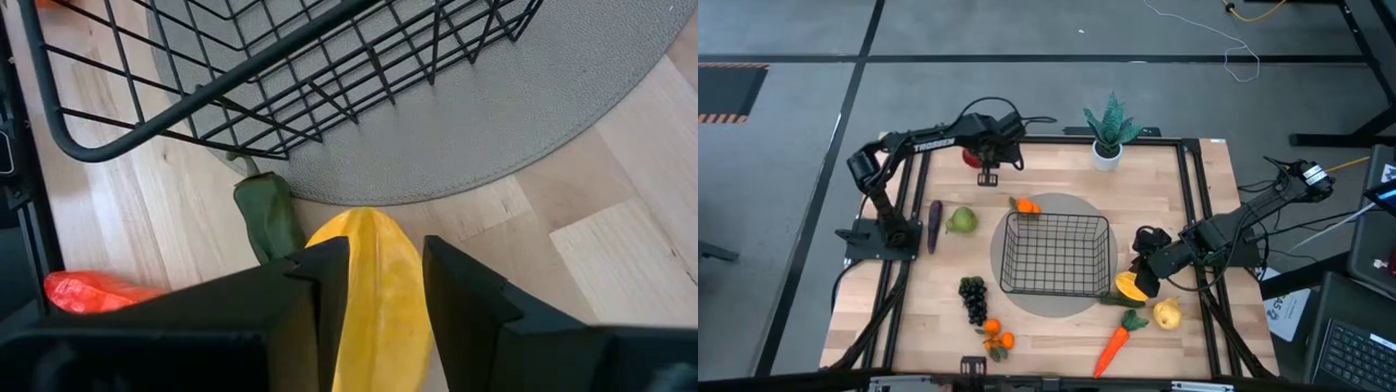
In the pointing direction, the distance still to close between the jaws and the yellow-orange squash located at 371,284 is 4.4 cm.
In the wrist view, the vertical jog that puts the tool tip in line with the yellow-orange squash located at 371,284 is 4.0 cm down.
